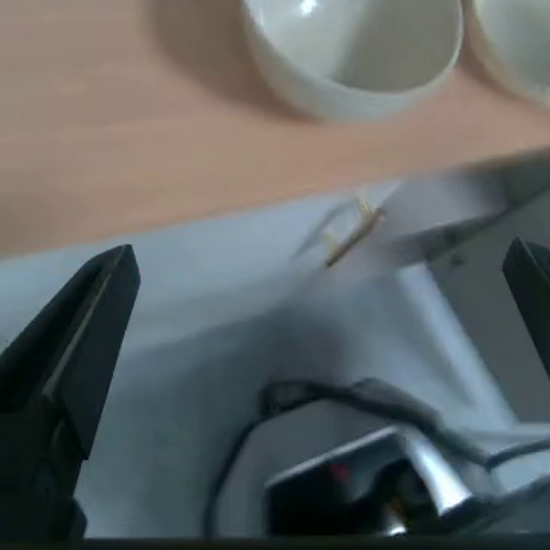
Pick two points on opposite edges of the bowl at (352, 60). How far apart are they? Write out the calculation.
Physical span ≈ 12.8 cm
Opposite edges: (255, 60), (456, 60)
Span in pixels = 456 - 255 = 201 px
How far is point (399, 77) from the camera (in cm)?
35.5
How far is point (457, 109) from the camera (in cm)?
37.3
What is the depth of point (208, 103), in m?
0.32
